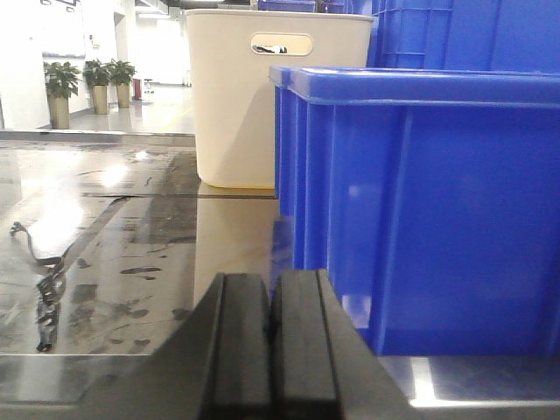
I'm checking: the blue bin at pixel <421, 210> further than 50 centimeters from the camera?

nope

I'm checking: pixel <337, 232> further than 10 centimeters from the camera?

yep

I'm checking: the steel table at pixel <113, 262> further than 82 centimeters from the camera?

nope

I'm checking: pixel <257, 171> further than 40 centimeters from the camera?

yep

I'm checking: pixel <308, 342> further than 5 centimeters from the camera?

yep

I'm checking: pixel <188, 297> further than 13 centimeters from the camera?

yep

